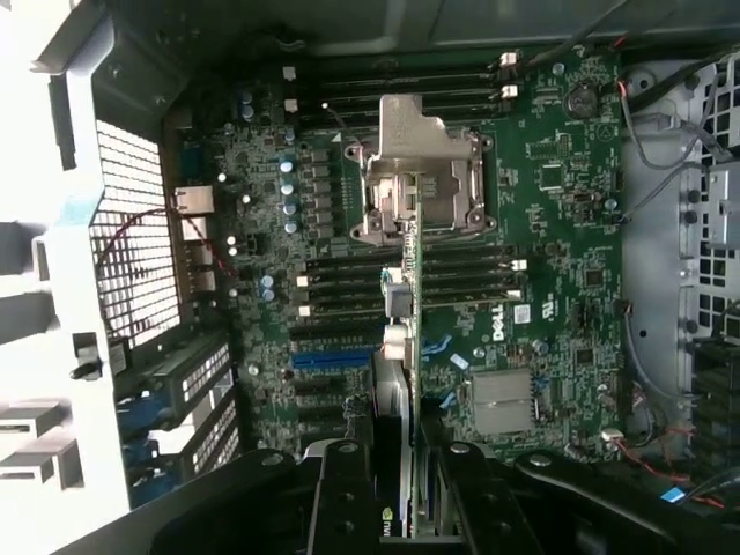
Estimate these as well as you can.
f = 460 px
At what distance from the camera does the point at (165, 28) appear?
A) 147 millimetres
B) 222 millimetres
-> B
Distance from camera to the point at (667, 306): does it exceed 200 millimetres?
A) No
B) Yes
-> B
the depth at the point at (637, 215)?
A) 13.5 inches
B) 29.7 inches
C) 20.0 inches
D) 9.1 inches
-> A
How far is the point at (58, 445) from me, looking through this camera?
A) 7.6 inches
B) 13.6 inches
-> B
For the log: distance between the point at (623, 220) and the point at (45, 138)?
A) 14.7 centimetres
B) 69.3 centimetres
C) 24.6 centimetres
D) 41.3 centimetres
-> D
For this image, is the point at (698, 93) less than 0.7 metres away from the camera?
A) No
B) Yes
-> B
